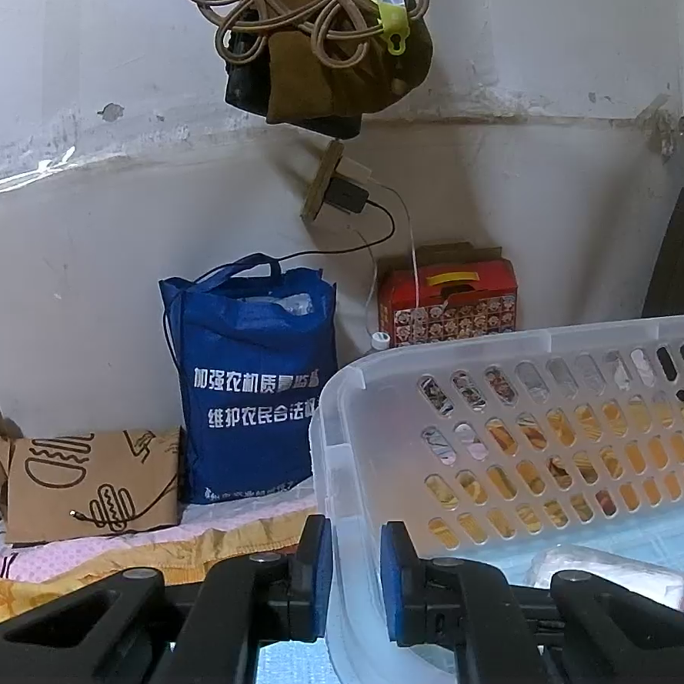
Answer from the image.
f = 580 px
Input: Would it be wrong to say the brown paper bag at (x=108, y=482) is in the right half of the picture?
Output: yes
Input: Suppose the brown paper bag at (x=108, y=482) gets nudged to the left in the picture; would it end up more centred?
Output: no
